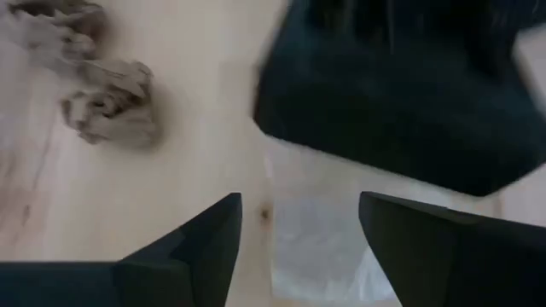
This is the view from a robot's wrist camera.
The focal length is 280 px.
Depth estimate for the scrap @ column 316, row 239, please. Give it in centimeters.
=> 16.6 centimeters from the camera.
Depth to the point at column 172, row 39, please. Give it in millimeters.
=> The depth is 193 millimeters.
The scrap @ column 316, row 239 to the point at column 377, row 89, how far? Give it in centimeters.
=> 13.4 centimeters
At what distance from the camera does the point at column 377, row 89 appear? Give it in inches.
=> Close to 1.9 inches.
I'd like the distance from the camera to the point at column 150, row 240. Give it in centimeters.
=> That's 16.5 centimeters.
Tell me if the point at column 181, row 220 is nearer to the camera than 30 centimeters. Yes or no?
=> yes
